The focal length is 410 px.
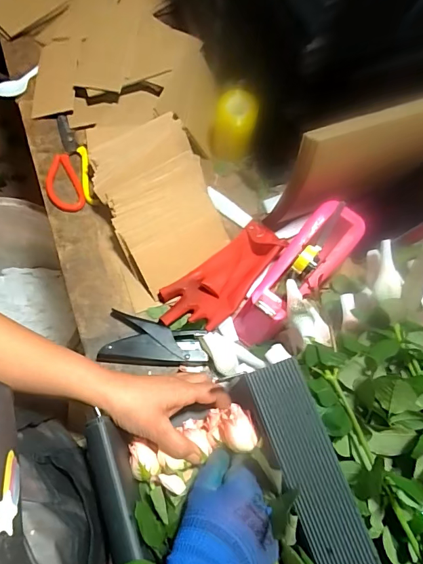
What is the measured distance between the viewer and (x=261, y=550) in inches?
13.00

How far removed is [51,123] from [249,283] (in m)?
0.43

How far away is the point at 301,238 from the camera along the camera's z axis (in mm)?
563

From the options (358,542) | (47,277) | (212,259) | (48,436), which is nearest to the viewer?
(358,542)

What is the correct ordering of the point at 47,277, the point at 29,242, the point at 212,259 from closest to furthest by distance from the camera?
the point at 212,259, the point at 29,242, the point at 47,277

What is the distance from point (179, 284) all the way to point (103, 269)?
0.414 feet

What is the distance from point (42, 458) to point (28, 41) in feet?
2.42

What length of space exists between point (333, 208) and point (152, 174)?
25.7 cm

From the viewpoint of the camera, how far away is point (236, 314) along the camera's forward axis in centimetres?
59.3

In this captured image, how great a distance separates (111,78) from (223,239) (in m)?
0.32

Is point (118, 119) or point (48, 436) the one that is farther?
point (118, 119)

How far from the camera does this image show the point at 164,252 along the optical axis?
58.2 cm

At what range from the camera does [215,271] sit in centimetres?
60.3

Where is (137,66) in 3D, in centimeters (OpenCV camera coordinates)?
(-12.1, -32.7, 67.8)

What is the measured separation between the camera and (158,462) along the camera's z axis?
41.2 cm

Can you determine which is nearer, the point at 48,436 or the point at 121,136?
the point at 48,436

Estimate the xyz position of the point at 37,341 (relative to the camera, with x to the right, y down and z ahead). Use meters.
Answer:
(-0.175, 0.061, 0.388)

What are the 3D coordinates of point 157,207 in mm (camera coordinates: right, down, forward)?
(-81, -101, 598)

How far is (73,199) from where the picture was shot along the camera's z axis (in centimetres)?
65.6

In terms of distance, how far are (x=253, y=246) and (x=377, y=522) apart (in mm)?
391

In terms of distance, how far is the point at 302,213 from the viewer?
63.4 centimetres

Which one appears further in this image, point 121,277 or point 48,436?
point 121,277

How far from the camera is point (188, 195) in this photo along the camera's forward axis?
61.4 cm
